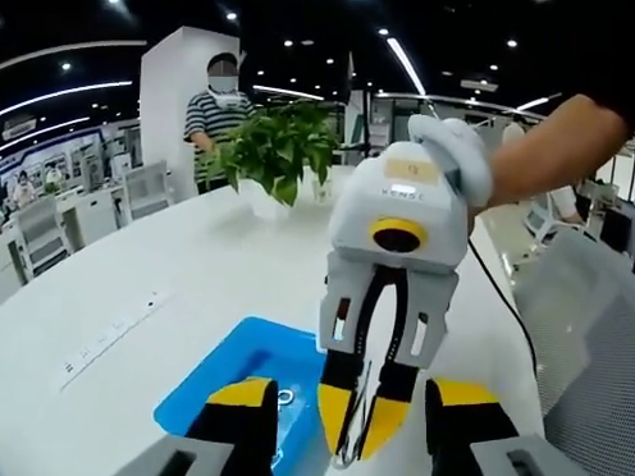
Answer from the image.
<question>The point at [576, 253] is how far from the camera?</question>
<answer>10.6 inches, roughly.</answer>
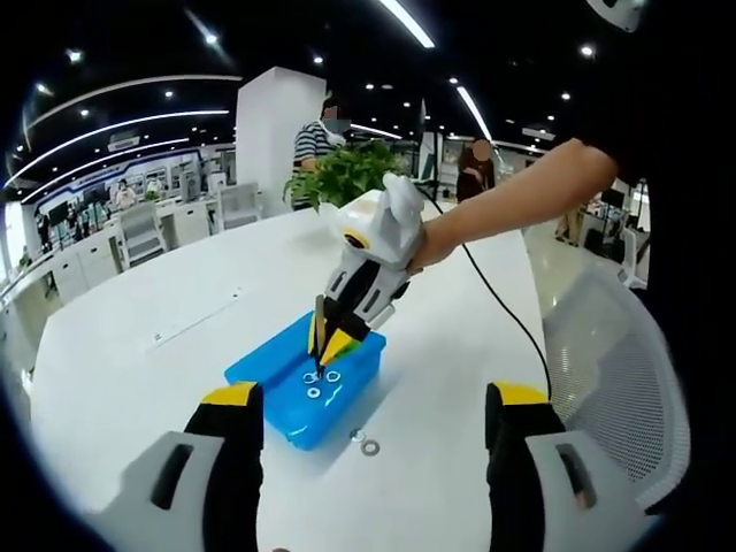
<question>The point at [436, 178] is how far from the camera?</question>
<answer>77.1 inches, roughly.</answer>
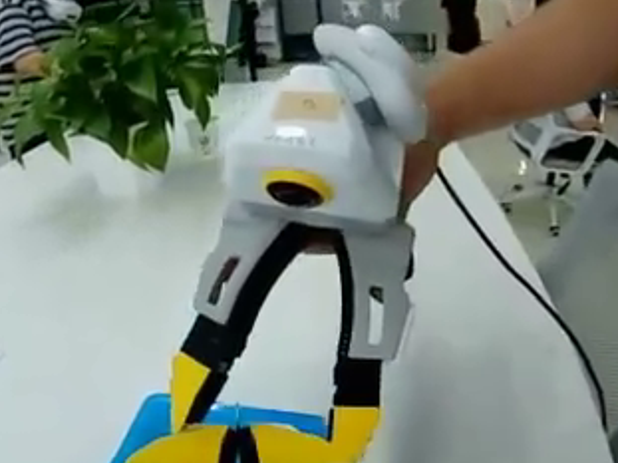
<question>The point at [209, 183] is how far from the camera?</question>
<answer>28.2 inches, roughly.</answer>
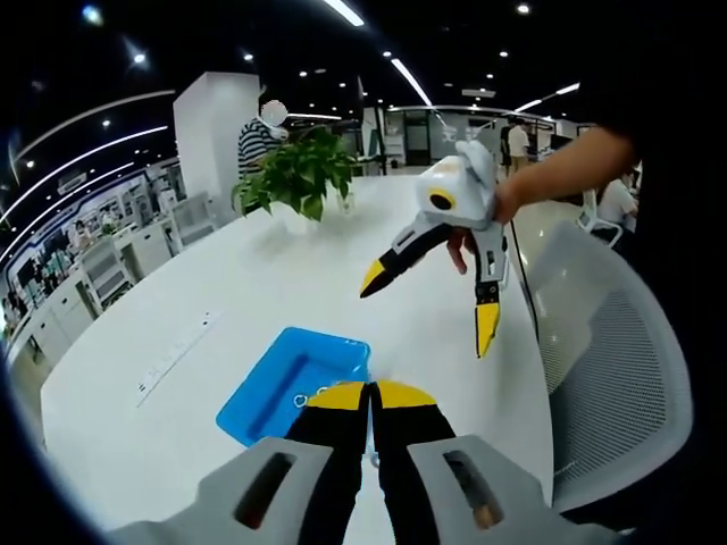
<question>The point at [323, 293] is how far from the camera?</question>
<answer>18.2 inches, roughly.</answer>
